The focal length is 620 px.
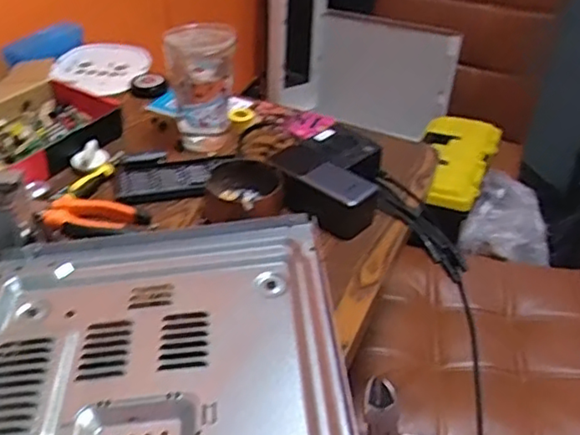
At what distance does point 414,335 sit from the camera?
976mm

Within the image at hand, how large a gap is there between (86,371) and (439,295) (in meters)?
0.706

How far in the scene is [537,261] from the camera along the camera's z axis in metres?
1.148

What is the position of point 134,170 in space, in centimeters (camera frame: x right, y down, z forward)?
(-18.8, -5.7, 74.6)

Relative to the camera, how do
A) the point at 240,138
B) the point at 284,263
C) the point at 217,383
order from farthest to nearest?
the point at 240,138 → the point at 284,263 → the point at 217,383

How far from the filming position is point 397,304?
100.7 cm

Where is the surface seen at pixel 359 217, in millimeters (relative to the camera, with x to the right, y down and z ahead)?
(82, 0, 728)

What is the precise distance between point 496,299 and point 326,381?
706 mm

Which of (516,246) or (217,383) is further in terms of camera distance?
(516,246)

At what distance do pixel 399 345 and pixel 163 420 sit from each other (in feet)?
1.930

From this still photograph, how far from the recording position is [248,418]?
42.1cm

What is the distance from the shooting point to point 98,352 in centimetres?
46.9

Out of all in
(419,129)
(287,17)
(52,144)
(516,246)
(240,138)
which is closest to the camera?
(52,144)

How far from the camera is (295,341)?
47.0cm

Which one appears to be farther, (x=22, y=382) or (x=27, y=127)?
(x=27, y=127)

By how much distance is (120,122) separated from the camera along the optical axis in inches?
32.34

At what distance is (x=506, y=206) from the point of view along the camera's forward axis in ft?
3.779

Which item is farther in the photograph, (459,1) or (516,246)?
(459,1)

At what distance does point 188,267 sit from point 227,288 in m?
0.047

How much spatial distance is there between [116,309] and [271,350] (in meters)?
0.136

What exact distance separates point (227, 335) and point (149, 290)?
8.9 centimetres

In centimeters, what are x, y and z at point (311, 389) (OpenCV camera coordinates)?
(1.5, 11.9, 42.9)

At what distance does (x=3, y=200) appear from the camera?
0.576 metres
